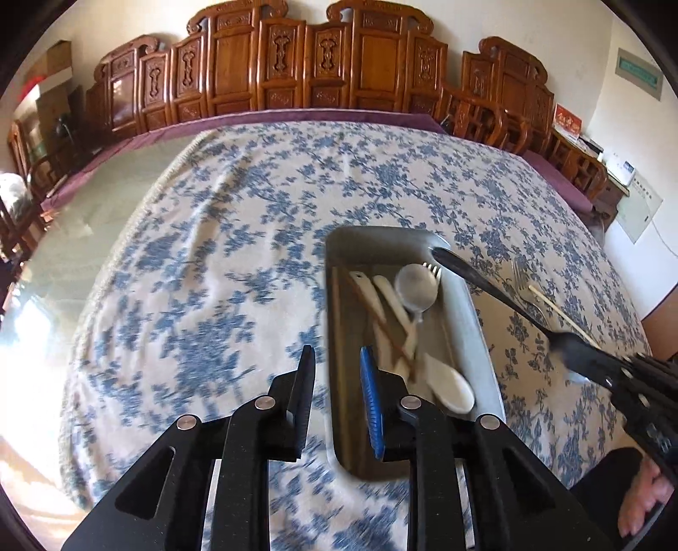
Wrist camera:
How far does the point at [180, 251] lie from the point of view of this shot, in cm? 28 centimeters
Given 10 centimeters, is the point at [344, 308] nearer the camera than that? no
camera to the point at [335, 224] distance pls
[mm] 320 millimeters
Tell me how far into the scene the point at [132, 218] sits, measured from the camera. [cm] 32 centimeters
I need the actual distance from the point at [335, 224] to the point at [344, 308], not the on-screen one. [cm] 13 centimeters
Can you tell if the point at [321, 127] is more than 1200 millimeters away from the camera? no
